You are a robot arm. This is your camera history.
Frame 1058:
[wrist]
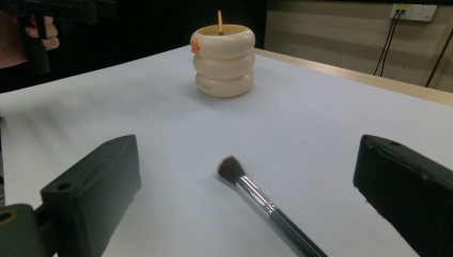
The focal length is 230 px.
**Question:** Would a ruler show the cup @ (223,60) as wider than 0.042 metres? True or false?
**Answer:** true

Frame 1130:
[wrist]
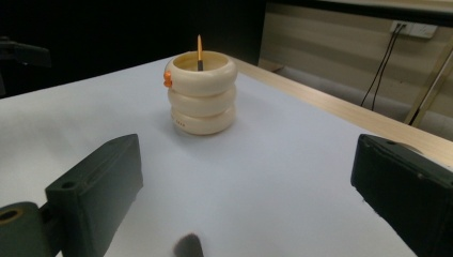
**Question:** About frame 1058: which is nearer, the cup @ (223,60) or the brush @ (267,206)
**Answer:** The brush is closest.

